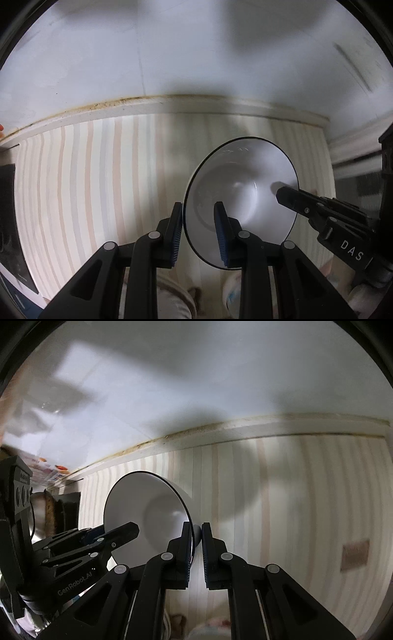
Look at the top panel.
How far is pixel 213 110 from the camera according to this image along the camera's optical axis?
11.82 inches

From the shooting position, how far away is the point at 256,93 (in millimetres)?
280

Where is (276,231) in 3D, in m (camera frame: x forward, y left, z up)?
(0.133, -0.084, -0.067)

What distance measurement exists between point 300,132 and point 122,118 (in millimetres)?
459

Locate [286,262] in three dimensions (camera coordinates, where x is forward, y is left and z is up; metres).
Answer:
(0.051, -0.042, -0.045)

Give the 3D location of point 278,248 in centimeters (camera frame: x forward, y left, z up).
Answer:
(6.5, -4.4, -4.4)

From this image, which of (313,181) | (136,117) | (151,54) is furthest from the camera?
(313,181)

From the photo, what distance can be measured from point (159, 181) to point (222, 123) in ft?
0.57

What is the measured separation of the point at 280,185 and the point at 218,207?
78 mm

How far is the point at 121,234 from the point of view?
223 millimetres

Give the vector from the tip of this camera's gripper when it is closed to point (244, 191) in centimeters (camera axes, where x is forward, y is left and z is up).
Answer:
(2.1, -5.0, 0.9)

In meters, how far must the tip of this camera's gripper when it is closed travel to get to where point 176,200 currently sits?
0.13

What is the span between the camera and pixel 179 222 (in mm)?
96

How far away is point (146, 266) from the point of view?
0.05 metres

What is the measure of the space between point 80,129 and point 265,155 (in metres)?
0.34

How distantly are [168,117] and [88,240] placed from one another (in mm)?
290

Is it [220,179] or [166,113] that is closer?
[220,179]

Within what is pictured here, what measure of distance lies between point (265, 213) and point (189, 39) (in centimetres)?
23.3

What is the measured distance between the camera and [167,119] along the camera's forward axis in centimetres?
28.1

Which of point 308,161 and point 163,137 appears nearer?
point 163,137

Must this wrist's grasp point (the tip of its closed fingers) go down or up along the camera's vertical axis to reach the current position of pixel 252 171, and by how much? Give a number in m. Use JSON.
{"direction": "up", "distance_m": 0.031}

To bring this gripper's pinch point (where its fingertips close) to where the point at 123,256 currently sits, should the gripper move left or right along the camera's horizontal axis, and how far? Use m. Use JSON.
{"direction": "left", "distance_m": 0.037}

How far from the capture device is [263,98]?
29.6cm

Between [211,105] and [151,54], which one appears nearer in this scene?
[151,54]

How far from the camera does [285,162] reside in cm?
12.8

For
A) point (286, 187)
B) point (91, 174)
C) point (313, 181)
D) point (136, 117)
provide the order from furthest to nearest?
point (313, 181), point (136, 117), point (91, 174), point (286, 187)

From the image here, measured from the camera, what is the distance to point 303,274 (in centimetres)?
4.4
